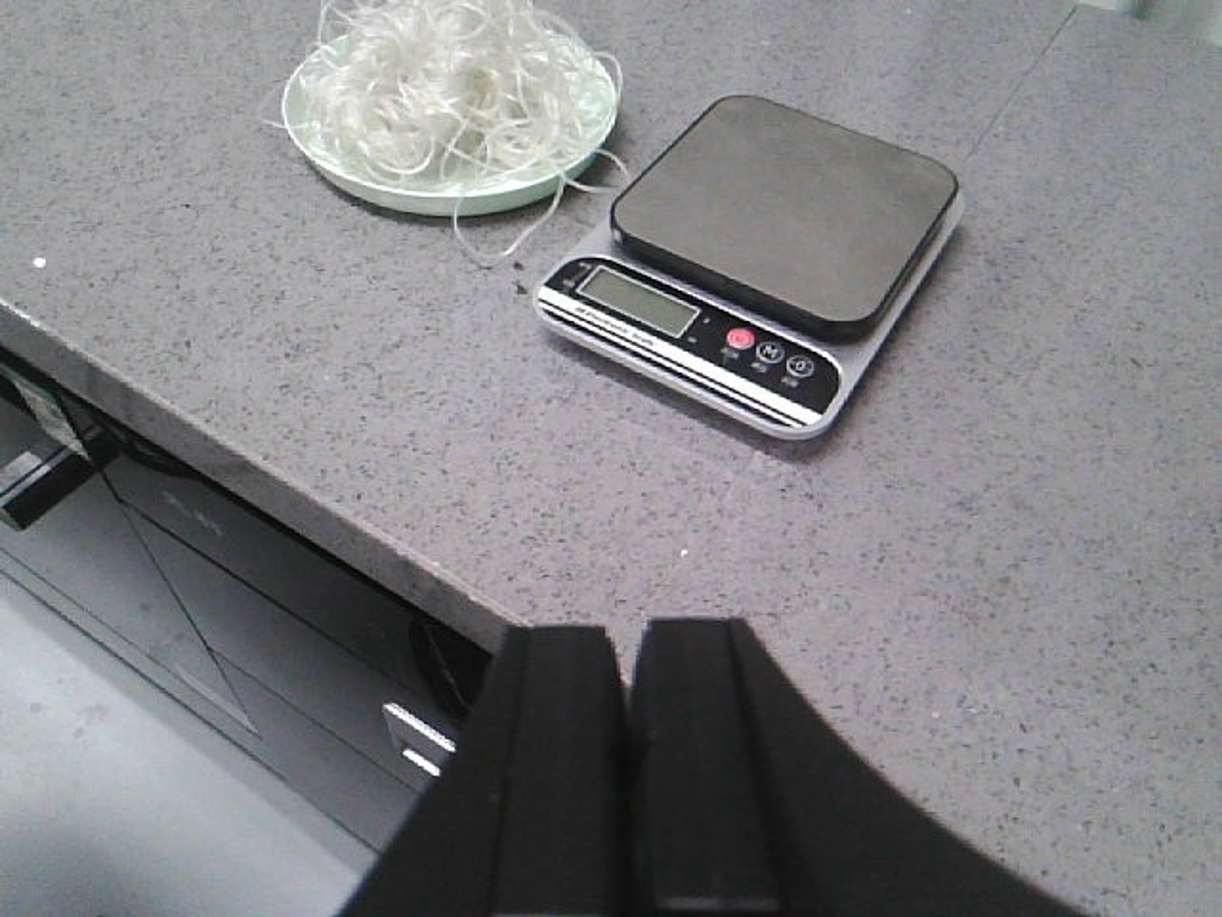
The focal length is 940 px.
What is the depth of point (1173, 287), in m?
0.49
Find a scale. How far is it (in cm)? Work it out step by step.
Position in the image: (757, 266)
Endpoints: (626, 189), (896, 319)
Span in pixels = sqrt((896 - 626)^2 + (319 - 189)^2) = 300 px
True span: about 14.2 cm
Depth = focal length * true span / span in pixels = 940 * 14.2 / 300 = 44.5 cm
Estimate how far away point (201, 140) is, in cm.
52.6
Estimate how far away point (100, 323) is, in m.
0.43
